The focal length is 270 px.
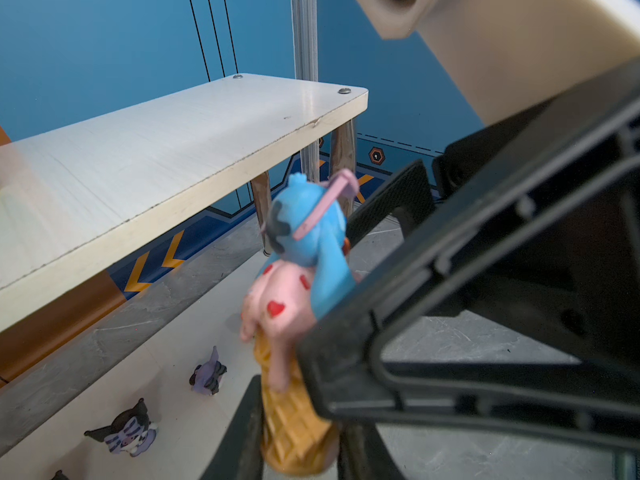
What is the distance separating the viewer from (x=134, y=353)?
1.222ft

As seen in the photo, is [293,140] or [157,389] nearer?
[293,140]

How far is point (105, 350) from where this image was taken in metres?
0.445

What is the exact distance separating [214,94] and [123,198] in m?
0.191

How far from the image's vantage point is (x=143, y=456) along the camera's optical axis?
0.290 meters

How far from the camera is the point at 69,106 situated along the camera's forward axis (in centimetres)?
36.6

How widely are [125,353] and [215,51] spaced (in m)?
0.548

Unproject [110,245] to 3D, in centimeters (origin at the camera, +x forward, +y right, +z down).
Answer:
(11.9, -9.8, 0.2)

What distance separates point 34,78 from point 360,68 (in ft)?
1.908

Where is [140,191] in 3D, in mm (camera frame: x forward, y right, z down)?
(142, -100, -25)

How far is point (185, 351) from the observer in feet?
1.234

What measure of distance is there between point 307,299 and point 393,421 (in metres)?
0.028

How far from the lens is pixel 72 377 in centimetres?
41.3

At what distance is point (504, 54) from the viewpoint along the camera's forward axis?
80 mm

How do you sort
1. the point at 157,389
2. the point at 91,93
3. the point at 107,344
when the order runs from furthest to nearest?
the point at 107,344, the point at 91,93, the point at 157,389

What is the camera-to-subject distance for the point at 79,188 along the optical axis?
14.7 centimetres

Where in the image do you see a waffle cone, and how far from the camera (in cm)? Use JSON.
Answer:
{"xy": [295, 430], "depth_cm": 6.6}

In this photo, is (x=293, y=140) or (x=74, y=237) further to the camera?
(x=293, y=140)
